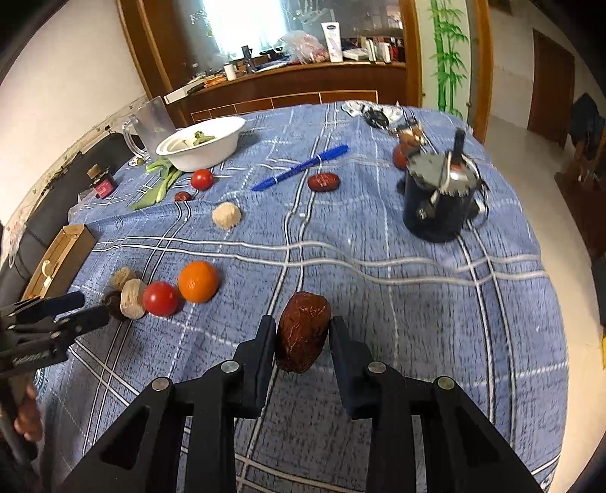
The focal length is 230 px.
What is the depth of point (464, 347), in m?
0.111
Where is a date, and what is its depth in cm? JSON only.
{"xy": [302, 334], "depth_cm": 10.3}
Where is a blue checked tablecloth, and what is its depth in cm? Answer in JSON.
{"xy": [398, 303], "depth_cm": 14.0}
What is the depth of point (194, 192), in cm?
28.3
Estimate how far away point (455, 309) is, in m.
0.126
